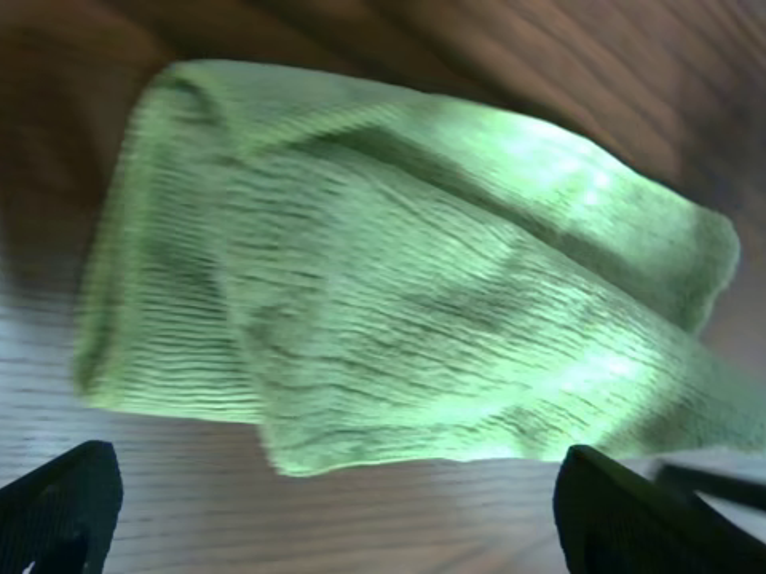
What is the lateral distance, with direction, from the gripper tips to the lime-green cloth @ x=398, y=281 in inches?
0.8 inches to the right
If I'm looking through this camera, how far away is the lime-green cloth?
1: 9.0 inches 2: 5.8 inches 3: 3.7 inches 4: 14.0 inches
2
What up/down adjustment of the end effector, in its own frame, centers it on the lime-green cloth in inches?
0.4 inches up
